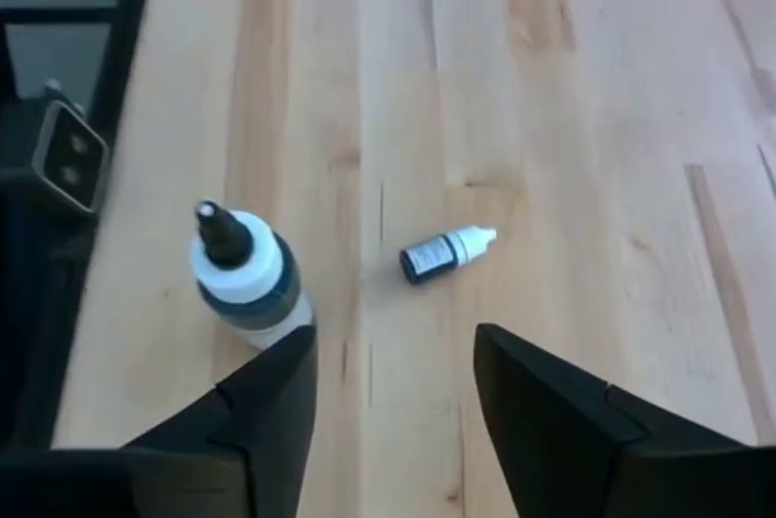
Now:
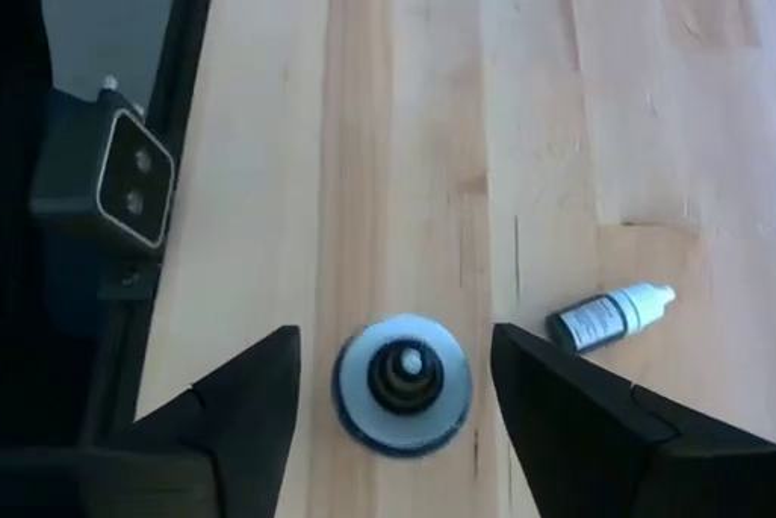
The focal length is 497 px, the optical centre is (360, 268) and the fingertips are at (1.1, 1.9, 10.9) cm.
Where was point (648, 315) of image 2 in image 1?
[474, 250]
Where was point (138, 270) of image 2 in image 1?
[77, 234]
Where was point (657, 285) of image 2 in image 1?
[483, 227]
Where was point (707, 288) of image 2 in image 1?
[527, 229]
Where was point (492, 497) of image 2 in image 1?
[355, 395]
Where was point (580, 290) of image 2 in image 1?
[429, 235]
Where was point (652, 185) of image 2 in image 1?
[489, 156]
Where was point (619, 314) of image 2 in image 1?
[450, 248]
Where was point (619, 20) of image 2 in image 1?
[470, 31]
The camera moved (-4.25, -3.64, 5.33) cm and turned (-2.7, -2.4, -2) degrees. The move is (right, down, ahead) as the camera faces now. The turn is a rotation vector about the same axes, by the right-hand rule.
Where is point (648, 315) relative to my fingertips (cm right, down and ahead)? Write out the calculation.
Match in image 1: (474, 250)
Lens distortion: small
Corrected for the turn = (474, 250) rotated by (2.7, 2.4, 2) degrees = (497, 231)
Parallax in x = 497 - 648 = -151 px
Pixels from centre = 497 - 360 = 137 px
Depth = (focal length * move right - pixels from centre * move ahead) / parallax = (497 * (-4.25) - 137 * 5.33) / (-151) = (-2112.25 - 730.21) / (-151) = -2842.46 / (-151) = 18.8 cm
Right of the camera = (x - centre x) * depth / focal length = (648 - 360) * 18.8 / 497 = 10.9 cm
Down from the camera = (y - centre y) * depth / focal length = (315 - 268) * 18.8 / 497 = 1.8 cm
From the fingertips = (right, down, depth) - fingertips = (10.9, 1.8, 18.8) - (1.1, 1.9, 10.9) = (9.8, -0.1, 7.9) cm
Between the fingers? no
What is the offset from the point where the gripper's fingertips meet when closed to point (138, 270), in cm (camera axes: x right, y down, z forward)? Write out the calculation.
Match in image 1: (77, 234)
Lens distortion: small
Corrected for the turn = (77, 234) rotated by (2.7, 2.4, 2) degrees = (104, 202)
Parallax in y = 202 - 270 = -68 px
Pixels from centre = 202 - 268 = -66 px
Depth = (focal length * move down - pixels from centre * move ahead) / parallax = (497 * (-3.64) - (-66) * 5.33) / (-68) = (-1809.08 - (-351.78)) / (-68) = -1457.3 / (-68) = 21.4 cm
Right of the camera = (x - centre x) * depth / focal length = (138 - 360) * 21.4 / 497 = -9.6 cm
Down from the camera = (y - centre y) * depth / focal length = (270 - 268) * 21.4 / 497 = 0.1 cm
From the fingertips = (right, down, depth) - fingertips = (-9.6, 0.1, 21.4) - (1.1, 1.9, 10.9) = (-10.7, -1.8, 10.5) cm
Between the fingers? no
